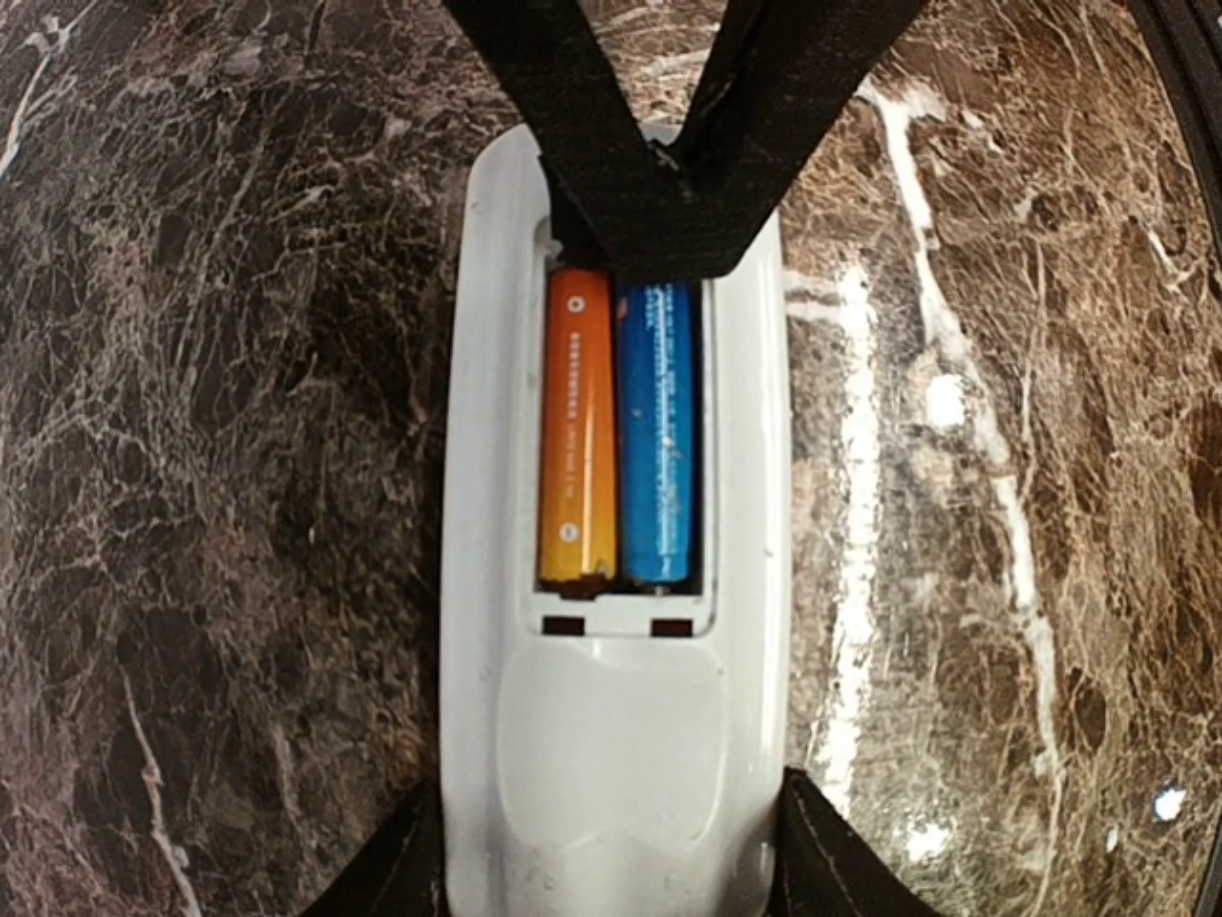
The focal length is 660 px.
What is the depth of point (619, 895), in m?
0.07
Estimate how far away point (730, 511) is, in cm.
8.3
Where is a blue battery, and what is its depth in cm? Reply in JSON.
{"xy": [655, 316], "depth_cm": 8.6}
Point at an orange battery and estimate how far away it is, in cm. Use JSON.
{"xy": [579, 383], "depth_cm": 8.6}
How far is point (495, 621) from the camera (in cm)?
8.2
